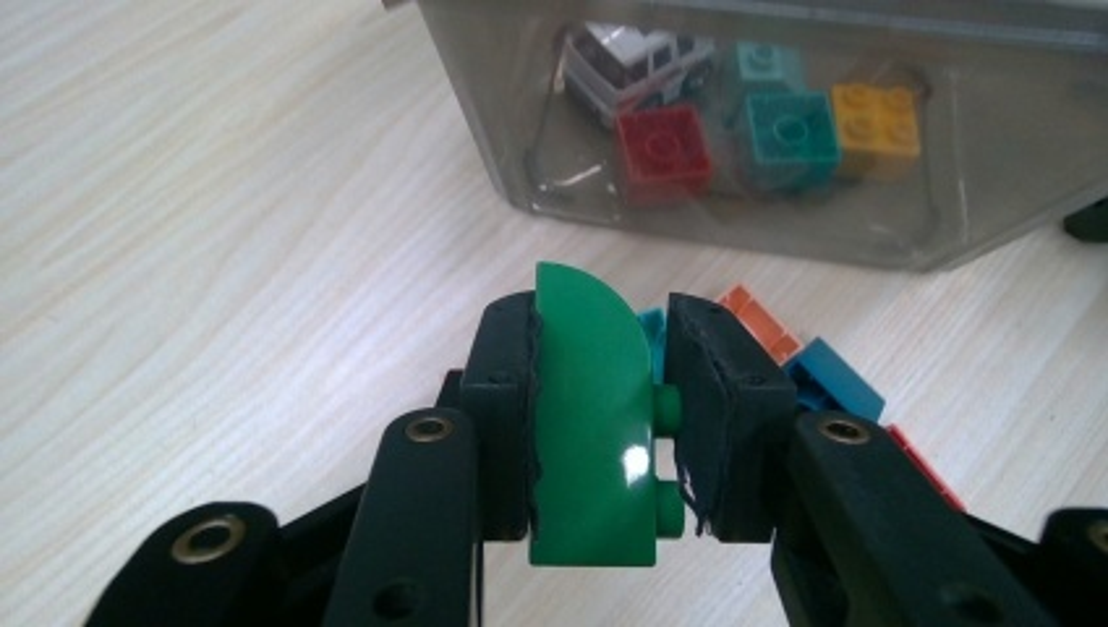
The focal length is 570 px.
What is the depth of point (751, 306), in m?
0.200
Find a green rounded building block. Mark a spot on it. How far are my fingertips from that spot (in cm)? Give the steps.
Where the fingertips would meet: at (601, 351), depth ≈ 11.4 cm
Green rounded building block: at (604, 505), depth ≈ 8.6 cm
Forward = object depth − fingertip depth = 8.6 − 11.4 = -2.8 cm
Right of the fingertips ≈ -0.2 cm
Down from the fingertips ≈ 2.2 cm
Distance = √(forward² + right² + down²) = √((-2.8)² + (-0.2)² + 2.2²) = 3.6 cm
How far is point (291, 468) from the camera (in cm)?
20.5
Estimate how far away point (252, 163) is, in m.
0.253
